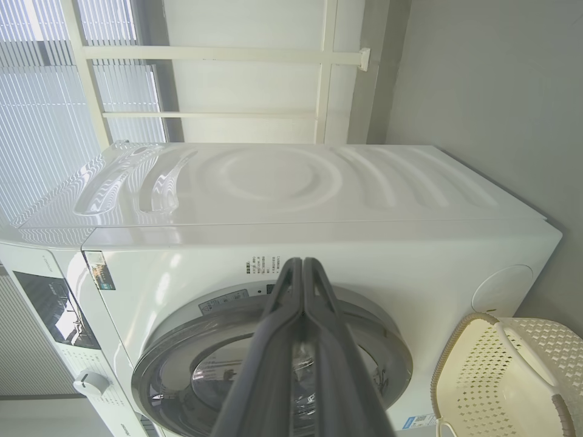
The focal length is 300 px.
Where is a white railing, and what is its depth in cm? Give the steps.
Pixel: (323, 56)
Opposite edges: (79, 74), (330, 74)
Apparent span = 330 - 79 = 251 px
Real span ~ 88.6 cm
Distance from the camera = focal length * real span / apparent span = 300 * 88.6 / 251 = 105.9 cm
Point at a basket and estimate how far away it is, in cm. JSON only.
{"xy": [496, 389], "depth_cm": 57.8}
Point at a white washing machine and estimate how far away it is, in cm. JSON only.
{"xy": [145, 254], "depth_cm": 38.8}
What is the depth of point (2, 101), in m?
1.165
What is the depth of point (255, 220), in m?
0.459
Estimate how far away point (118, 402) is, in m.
0.580
